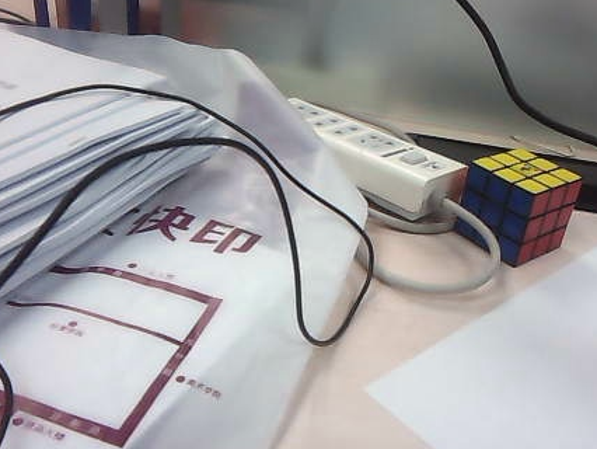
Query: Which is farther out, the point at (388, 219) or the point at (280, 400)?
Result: The point at (388, 219).
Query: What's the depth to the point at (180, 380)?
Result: 283 mm.
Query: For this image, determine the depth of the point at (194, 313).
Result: 318 mm.
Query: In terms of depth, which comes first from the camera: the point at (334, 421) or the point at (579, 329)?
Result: The point at (334, 421).
